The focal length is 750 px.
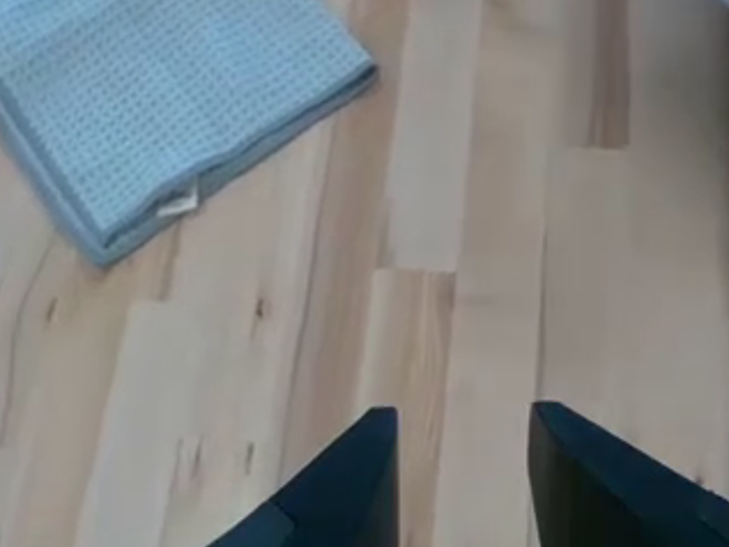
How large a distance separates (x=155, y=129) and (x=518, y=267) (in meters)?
0.227

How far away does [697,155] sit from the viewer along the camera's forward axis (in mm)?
401

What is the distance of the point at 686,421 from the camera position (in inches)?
13.67

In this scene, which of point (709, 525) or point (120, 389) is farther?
point (120, 389)

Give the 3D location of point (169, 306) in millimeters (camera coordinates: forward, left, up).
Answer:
(407, 105, -18)

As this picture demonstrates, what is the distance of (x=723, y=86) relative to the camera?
41.6 centimetres

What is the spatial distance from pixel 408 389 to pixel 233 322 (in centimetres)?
10.0

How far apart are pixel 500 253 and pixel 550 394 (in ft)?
0.261

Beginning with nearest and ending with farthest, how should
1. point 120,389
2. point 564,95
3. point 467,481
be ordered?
point 467,481
point 120,389
point 564,95

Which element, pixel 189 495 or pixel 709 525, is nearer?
pixel 709 525

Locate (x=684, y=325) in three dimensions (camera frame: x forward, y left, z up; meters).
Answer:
(0.366, -0.160, -0.026)

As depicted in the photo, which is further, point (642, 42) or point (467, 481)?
point (642, 42)

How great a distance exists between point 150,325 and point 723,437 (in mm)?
296

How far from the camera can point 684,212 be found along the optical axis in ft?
1.276

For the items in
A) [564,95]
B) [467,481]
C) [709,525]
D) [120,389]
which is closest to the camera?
[709,525]

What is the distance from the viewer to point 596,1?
0.449 m

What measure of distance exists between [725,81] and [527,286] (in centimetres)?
16.9

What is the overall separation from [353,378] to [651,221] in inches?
6.99

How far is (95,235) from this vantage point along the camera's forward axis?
0.425m

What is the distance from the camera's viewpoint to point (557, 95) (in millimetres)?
427

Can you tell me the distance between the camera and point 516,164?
0.413 m

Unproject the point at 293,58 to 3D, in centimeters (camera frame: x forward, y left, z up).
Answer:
(45.3, 4.2, 12.8)

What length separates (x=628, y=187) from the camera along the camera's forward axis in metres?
0.399
